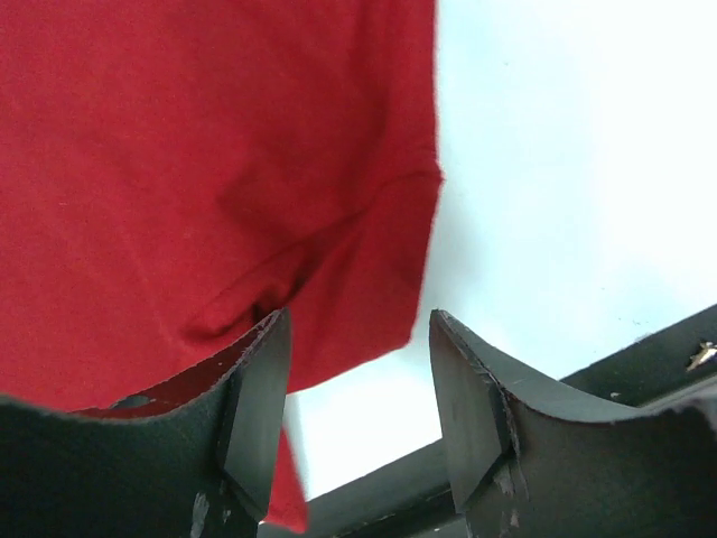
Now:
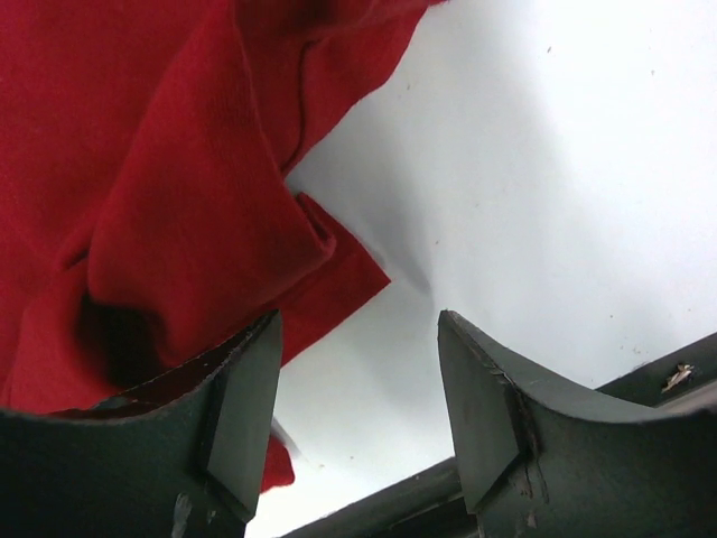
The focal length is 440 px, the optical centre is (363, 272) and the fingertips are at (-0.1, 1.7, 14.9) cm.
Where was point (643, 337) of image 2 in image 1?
[640, 309]
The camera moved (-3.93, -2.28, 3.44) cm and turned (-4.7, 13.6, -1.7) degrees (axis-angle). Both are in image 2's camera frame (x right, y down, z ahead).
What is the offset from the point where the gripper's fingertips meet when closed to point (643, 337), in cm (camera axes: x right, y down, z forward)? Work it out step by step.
Match in image 1: (640, 309)
Lens distortion: small
Without the rotation = (640, 309) rotated by (4.7, -13.6, 1.7) degrees = (510, 277)
Disparity in x = 510 - 643 = -133 px
Pixels from centre = 510 - 363 = 147 px
Depth = (focal length · move right - pixels from centre · move ahead) / disparity = (440 · (-3.93) - 147 · 3.44) / (-133) = (-1729.2 - 505.68) / (-133) = -2234.88 / (-133) = 16.8 cm
Right of the camera = (x - centre x) · depth / focal length = (643 - 363) · 16.8 / 440 = 10.7 cm
Down from the camera = (y - centre y) · depth / focal length = (337 - 272) · 16.8 / 440 = 2.5 cm
From the fingertips = (right, down, depth) - fingertips = (10.7, 2.5, 16.8) - (-0.1, 1.7, 14.9) = (10.8, 0.8, 1.9) cm
Between the fingers? no
